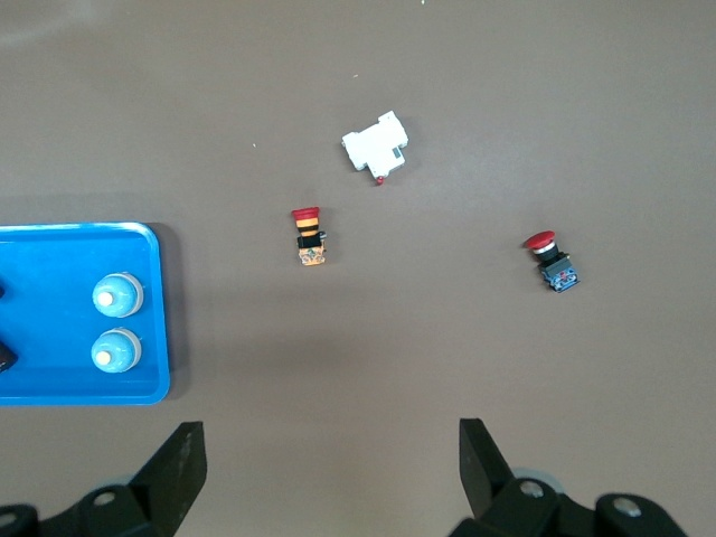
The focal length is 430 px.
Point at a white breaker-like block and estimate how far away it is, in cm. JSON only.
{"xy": [374, 148], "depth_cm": 55.6}
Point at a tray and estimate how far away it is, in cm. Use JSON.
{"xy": [53, 263], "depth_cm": 63.4}
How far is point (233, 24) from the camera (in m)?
0.58
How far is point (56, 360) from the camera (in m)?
0.65
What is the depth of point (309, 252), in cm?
58.2
